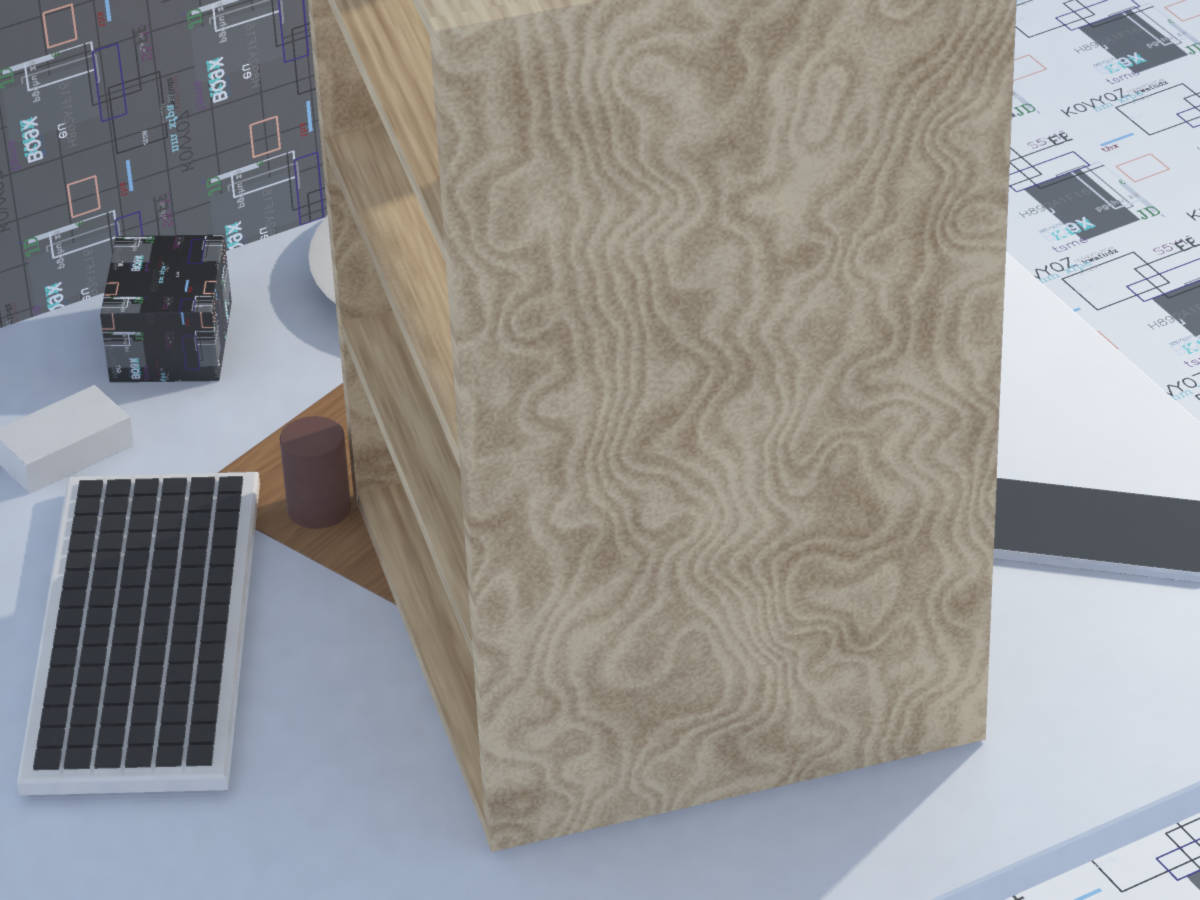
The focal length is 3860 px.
[INFO] camera-to-block located at 64,438 distance: 2.64 meters
[INFO] camera-to-cylinder located at 315,472 distance: 2.56 meters
[INFO] the box located at 166,308 camera range: 2.69 meters
[INFO] proximity winner the spot at pixel 864,691 vs the spot at pixel 95,286: The spot at pixel 864,691
[INFO] the spot at pixel 154,772 camera range: 2.39 meters
[INFO] more remote of the spot at pixel 560,222 and the keyboard located at 142,636: The keyboard located at 142,636
